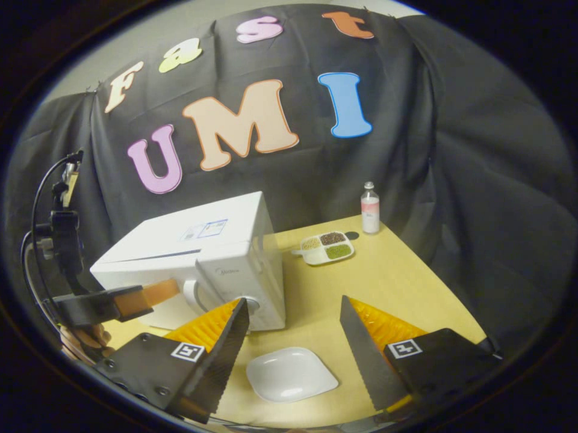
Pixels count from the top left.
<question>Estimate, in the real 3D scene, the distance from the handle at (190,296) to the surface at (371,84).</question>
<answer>849 mm</answer>
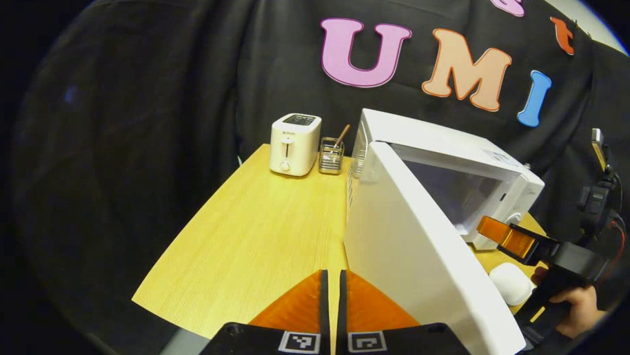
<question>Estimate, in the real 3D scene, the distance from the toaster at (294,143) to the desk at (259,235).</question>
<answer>284 mm</answer>
